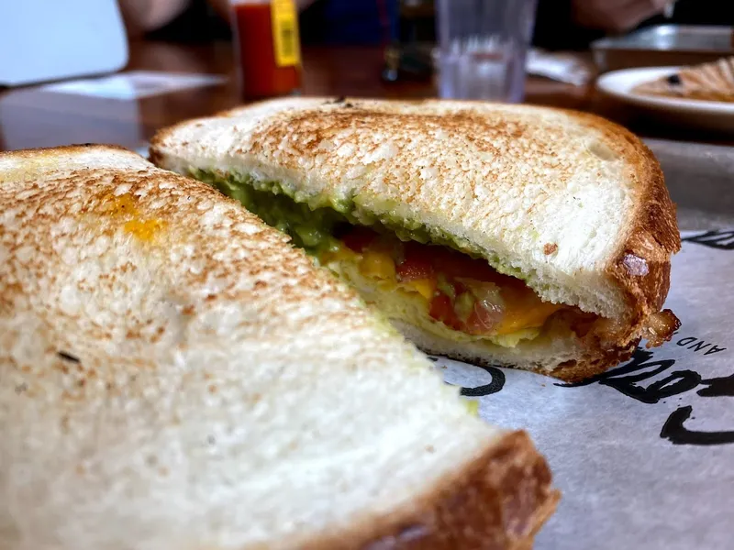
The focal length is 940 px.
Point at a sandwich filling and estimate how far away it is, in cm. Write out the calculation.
Position in the image: (408, 269)
Opposite edges: (191, 172), (582, 335)
Apparent span = √((582 − 191)² + (335 − 172)²) = 424 px
True span ≈ 8.5 cm
Depth = focal length × true span / apparent span = 940 × 8.5 / 424 = 18.8 cm
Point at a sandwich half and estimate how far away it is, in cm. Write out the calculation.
Position in the image: (459, 219)
Opposite edges: (161, 131), (668, 281)
Apparent span = √((668 − 161)² + (281 − 131)²) = 529 px
True span ≈ 10.4 cm
Depth = focal length × true span / apparent span = 940 × 10.4 / 529 = 18.5 cm
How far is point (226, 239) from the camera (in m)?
0.16
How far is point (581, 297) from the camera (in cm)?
17.2
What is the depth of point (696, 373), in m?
0.17
